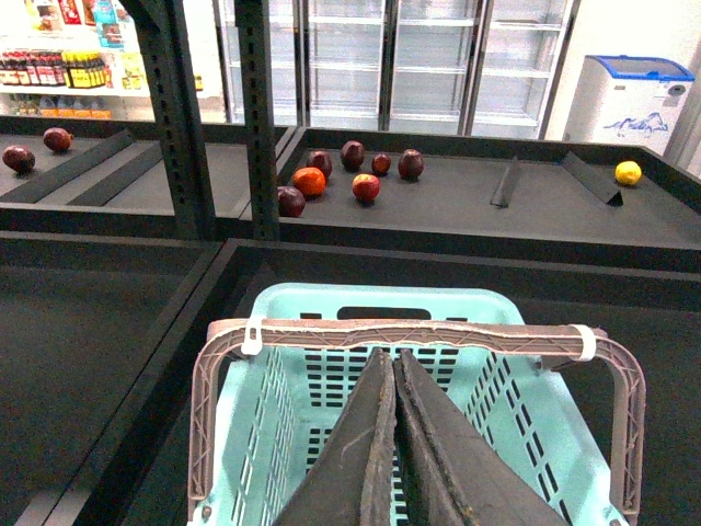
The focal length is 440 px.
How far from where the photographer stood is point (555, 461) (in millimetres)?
342

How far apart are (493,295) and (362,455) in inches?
17.94

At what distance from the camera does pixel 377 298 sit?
0.488 meters

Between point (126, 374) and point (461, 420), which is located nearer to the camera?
point (461, 420)

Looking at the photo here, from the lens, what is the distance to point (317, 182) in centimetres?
117.8

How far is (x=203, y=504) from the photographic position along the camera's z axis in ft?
0.896

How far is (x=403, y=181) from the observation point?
135.9cm

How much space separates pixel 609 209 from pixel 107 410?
1.264 metres

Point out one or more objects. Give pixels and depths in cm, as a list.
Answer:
- handle bar (438, 332): 26.5 cm
- basket (328, 301): 49.3 cm

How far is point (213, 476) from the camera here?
27.6cm

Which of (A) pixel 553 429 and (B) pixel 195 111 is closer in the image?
(A) pixel 553 429

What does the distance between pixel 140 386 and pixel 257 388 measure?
222mm

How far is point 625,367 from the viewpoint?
0.884 ft

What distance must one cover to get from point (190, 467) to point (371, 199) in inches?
39.66

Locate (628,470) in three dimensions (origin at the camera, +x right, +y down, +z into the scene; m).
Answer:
(0.176, 0.129, 0.274)

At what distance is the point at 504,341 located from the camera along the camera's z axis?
0.267m

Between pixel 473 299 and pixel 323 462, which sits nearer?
pixel 323 462

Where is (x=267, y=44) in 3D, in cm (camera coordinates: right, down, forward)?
(-12.7, -34.5, 67.2)
